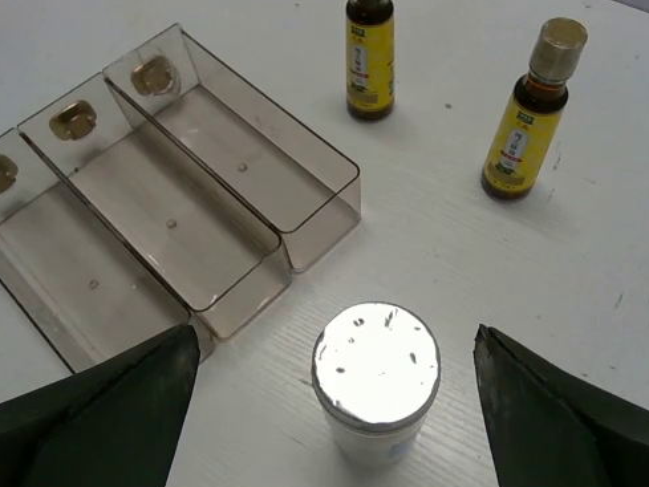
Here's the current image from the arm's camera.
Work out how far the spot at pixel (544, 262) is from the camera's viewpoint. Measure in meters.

Close to 0.402 meters.

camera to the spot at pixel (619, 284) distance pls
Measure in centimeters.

Estimated at 38.8 centimeters.

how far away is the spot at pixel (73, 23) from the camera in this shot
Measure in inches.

I'd estimate 22.9 inches.

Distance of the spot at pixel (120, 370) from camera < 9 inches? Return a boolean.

true

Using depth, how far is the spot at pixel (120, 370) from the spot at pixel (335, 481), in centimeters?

About 26.8 centimeters apart.

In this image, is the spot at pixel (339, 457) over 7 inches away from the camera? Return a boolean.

true

